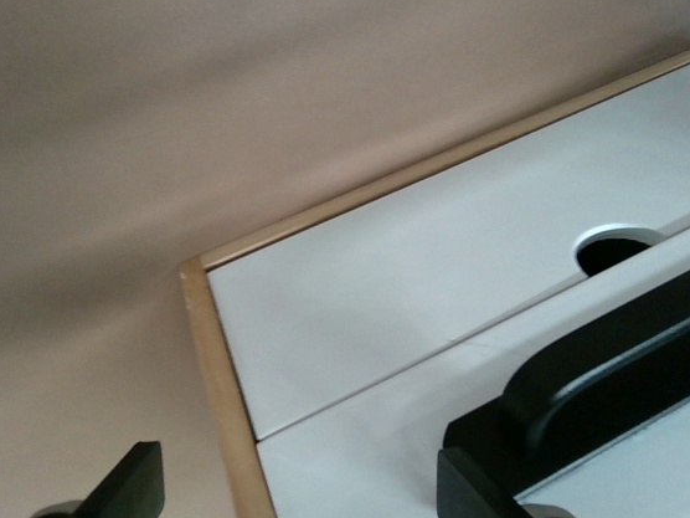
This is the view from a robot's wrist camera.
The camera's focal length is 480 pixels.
Operator: The handle at [607, 384] and point [101, 365]: distance?
Robot: 250 mm
Operator: Does the camera see point [371, 78] from a shorter distance than the handle at [607, 384]?
Robot: no
Operator: Find the distance between point [101, 365] and the camera.
Robot: 267 mm
Operator: Ranking point [663, 50] and point [603, 513] by distance from the camera, which comes out farther?
Robot: point [663, 50]
Operator: Depth of point [309, 321] from the viewer?
Robot: 215 mm
Operator: How far into the scene is point [86, 270], counting from the camera?
Robot: 228 mm
Operator: Camera distance of point [214, 374]?
Robot: 202 mm
